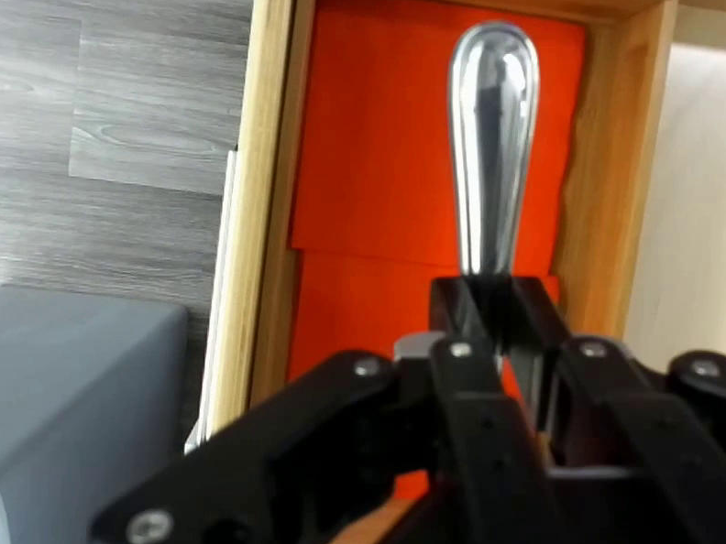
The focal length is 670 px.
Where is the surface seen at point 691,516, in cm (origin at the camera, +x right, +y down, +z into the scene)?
(3.8, 2.8, 7.8)

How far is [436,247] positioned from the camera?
324 millimetres

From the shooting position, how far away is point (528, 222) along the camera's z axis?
32.4 cm

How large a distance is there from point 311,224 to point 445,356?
20.1cm

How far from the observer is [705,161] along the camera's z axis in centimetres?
34.4

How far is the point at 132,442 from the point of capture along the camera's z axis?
27.76 inches

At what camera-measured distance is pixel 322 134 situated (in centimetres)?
31.3

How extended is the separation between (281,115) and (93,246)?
2.811 feet

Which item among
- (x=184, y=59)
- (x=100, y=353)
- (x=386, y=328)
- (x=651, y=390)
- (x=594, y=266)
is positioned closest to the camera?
(x=651, y=390)

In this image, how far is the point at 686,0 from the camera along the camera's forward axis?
1.067 feet

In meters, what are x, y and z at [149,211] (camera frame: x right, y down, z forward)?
(-0.325, -0.093, 1.026)

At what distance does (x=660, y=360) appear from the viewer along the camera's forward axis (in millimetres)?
357

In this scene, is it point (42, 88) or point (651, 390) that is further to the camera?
point (42, 88)

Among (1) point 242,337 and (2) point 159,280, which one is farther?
(2) point 159,280

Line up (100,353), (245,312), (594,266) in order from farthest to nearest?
(100,353) → (594,266) → (245,312)

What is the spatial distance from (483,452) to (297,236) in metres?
0.235

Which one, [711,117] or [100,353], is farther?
[100,353]

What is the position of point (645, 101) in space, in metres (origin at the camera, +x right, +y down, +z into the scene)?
(0.117, -0.071, 0.276)

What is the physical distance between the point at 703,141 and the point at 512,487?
317 millimetres

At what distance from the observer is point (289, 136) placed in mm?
271

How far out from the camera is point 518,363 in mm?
160

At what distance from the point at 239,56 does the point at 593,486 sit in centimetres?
99.5

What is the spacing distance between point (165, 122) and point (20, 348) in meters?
0.449
